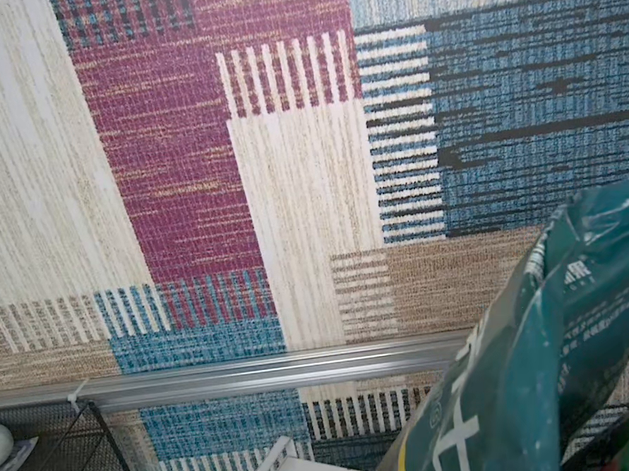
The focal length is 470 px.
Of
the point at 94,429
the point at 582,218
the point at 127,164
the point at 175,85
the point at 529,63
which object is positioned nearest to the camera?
the point at 582,218

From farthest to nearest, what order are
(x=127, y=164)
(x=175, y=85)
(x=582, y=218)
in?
(x=127, y=164), (x=175, y=85), (x=582, y=218)

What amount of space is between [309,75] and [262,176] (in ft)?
0.37

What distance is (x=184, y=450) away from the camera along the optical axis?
2.272 feet

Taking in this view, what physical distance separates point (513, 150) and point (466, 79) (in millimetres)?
87

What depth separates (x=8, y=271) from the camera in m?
0.61

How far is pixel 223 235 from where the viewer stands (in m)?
0.56

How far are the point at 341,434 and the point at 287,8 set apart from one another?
498 millimetres

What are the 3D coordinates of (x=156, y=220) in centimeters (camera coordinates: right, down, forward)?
(-17.0, -1.5, 56.4)

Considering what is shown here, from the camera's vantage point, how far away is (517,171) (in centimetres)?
48.6

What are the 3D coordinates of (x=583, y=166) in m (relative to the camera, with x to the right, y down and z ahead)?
(0.290, -0.069, 0.475)

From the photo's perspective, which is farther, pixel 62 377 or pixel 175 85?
pixel 62 377

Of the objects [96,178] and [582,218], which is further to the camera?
[96,178]

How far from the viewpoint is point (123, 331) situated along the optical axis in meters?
0.63

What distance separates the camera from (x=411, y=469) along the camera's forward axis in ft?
0.69

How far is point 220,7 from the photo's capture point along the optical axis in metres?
0.47

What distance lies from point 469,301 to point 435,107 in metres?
0.22

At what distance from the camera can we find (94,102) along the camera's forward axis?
0.52 m

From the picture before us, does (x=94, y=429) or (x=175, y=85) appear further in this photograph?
(x=94, y=429)

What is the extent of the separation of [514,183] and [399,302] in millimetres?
185

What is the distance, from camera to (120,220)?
570mm

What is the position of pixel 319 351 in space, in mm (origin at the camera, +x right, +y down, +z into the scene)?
(10, 135, 592)

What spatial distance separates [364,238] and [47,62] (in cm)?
35.5
